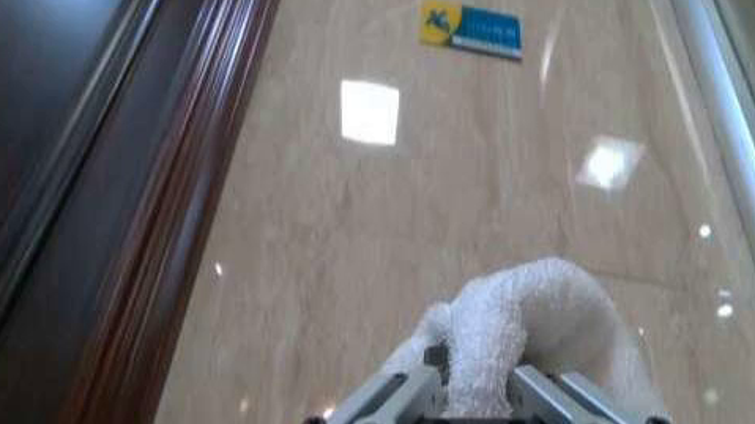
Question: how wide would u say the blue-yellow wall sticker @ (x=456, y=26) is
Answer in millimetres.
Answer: 49 mm

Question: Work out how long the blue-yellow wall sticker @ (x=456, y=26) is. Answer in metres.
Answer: 0.121 m

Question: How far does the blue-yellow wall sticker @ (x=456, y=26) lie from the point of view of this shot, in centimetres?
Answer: 60.6 cm

